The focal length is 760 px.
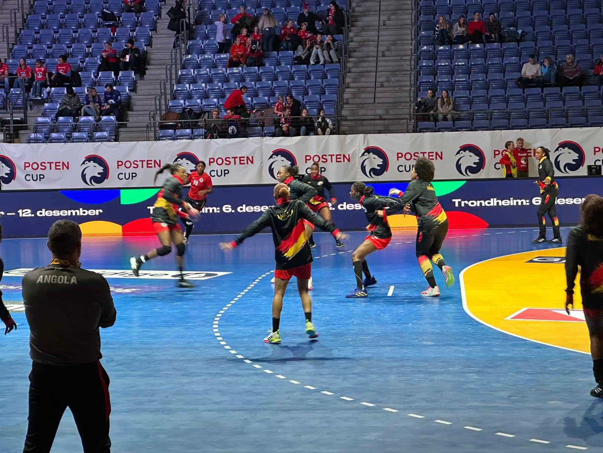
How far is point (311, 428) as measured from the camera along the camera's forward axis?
6195mm

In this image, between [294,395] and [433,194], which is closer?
[294,395]

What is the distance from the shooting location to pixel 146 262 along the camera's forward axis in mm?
17531

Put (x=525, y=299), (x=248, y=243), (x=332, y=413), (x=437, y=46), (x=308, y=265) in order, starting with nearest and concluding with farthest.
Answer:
(x=332, y=413) → (x=308, y=265) → (x=525, y=299) → (x=248, y=243) → (x=437, y=46)

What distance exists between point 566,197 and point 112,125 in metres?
15.1

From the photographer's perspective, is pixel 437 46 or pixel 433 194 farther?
pixel 437 46

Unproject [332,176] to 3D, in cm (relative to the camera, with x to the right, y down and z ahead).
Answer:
(97, -157, 2405)

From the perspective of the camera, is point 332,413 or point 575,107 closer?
point 332,413

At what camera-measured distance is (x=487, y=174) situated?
2364 cm

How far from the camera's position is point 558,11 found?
28094 mm

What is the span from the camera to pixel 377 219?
1266cm

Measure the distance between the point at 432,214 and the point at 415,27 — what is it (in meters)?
18.1

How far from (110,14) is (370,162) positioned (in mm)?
14361

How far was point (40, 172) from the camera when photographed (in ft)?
81.0

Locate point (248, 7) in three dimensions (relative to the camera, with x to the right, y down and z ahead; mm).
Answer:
(-2151, -8872, 30875)

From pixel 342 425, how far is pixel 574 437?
5.95ft

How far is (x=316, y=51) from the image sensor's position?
27578mm

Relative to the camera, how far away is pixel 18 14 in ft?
108

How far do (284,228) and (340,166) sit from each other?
14.7 meters

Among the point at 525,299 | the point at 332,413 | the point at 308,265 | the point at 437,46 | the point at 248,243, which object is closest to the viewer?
the point at 332,413

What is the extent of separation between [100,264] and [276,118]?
9064 millimetres

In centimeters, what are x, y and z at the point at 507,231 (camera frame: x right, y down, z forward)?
(605, 14, 2231)

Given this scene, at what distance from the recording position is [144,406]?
22.7 ft
